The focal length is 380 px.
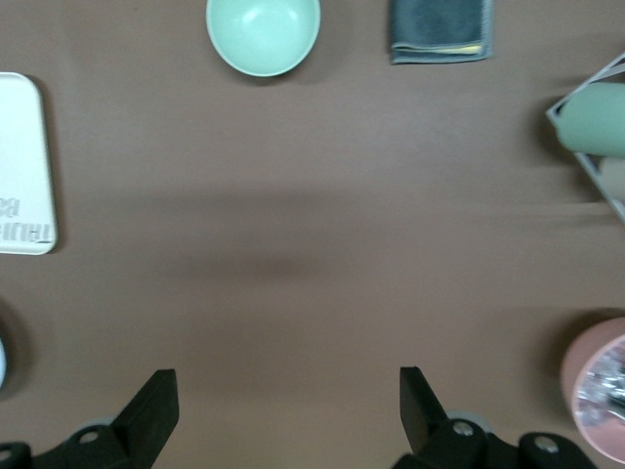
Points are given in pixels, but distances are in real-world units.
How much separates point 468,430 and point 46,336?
72.6cm

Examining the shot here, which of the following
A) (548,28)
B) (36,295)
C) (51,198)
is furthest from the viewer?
(36,295)

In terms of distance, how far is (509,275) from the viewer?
21.16 inches

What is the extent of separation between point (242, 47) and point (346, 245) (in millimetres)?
300

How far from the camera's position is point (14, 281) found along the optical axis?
60.9 centimetres

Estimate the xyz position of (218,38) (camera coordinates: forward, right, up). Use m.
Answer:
(0.461, -0.118, 0.242)

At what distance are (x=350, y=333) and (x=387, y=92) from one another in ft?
1.15

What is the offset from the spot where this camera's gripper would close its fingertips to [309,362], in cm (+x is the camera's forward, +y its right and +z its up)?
(42.8, 0.2, -13.8)

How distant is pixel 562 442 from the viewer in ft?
0.31

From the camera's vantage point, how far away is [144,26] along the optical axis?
512 millimetres

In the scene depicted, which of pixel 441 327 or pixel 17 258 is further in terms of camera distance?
pixel 17 258

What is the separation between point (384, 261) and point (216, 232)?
0.25 metres

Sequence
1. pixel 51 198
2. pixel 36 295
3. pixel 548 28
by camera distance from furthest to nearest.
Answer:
pixel 36 295 → pixel 51 198 → pixel 548 28

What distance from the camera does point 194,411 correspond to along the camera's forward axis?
0.63m

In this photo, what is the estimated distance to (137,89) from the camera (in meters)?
0.53

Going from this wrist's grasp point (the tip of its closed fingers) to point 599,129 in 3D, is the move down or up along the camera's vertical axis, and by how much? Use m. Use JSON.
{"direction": "up", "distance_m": 0.171}

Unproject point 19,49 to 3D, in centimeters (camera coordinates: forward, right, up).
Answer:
(53.3, -42.0, 26.5)

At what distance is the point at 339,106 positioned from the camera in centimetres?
51.1

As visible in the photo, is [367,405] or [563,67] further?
[367,405]

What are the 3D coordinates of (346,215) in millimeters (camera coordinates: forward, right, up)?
(540, 45, 29)

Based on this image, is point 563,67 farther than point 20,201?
No

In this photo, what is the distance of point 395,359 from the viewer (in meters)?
0.58

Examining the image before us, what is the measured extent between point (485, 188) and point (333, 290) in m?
0.26

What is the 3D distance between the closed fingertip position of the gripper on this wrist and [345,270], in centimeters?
39.7

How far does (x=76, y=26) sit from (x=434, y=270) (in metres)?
0.61

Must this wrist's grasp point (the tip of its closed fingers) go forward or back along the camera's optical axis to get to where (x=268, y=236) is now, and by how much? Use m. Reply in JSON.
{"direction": "forward", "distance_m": 0.393}

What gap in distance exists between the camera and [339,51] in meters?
0.50
